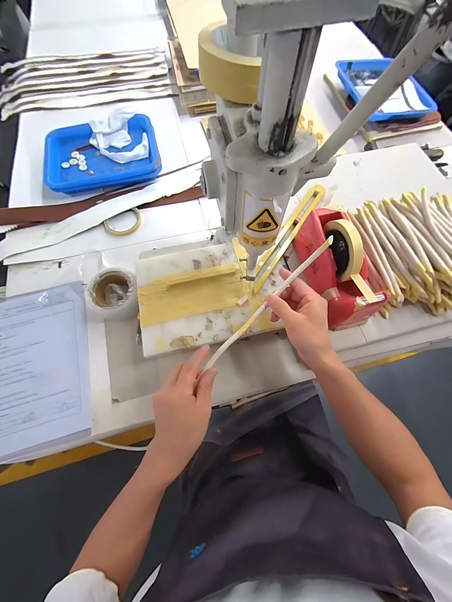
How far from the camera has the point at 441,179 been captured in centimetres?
57.0

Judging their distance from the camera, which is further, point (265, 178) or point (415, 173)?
point (415, 173)

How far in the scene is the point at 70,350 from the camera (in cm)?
47.7

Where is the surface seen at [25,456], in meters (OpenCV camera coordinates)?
(-0.338, 0.262, 0.409)

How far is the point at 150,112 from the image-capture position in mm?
695

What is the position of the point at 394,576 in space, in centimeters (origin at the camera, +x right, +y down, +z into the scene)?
(14.4, 23.6, 20.7)

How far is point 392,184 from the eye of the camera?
56.4cm

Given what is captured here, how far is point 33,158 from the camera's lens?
0.64m

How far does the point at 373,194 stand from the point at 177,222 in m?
0.46

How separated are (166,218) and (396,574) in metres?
0.66

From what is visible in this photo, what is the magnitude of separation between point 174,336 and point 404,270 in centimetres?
41.1

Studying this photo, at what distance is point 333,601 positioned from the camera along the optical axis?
19.3 cm

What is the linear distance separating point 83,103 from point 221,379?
87.7 centimetres

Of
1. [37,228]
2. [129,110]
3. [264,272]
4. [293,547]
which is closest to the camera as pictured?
[293,547]

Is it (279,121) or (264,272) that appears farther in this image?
(264,272)

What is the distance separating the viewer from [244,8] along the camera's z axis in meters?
0.13

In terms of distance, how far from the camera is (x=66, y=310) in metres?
0.51

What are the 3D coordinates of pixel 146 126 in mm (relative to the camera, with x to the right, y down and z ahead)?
(-217, -477, 660)

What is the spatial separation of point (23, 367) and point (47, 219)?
0.34 meters

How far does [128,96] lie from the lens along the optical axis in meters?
0.71

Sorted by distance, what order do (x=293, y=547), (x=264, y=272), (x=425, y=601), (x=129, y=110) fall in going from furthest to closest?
(x=129, y=110) > (x=264, y=272) > (x=293, y=547) > (x=425, y=601)

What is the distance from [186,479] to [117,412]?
243 millimetres

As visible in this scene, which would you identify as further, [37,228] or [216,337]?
[37,228]
